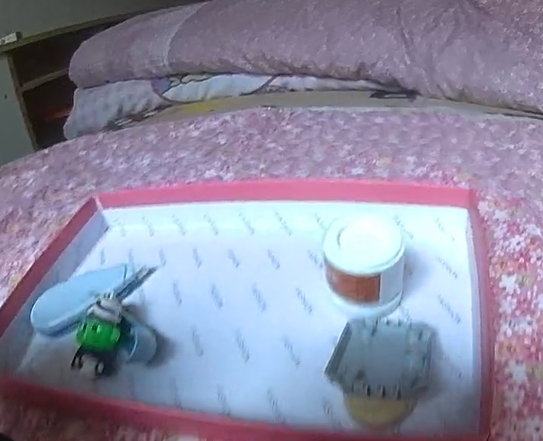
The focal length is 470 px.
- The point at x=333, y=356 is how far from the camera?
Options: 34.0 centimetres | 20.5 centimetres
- 20.5 centimetres
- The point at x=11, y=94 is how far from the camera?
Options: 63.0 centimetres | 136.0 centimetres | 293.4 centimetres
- 136.0 centimetres
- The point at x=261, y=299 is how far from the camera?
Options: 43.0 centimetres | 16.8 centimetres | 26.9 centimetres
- 26.9 centimetres
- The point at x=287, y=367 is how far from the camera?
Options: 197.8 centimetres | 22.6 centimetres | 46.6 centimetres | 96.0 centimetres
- 22.6 centimetres
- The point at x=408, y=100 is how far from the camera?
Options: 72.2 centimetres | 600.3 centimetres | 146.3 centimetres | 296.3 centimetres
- 72.2 centimetres
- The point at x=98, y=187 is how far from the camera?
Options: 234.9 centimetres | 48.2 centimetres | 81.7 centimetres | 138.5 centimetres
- 48.2 centimetres
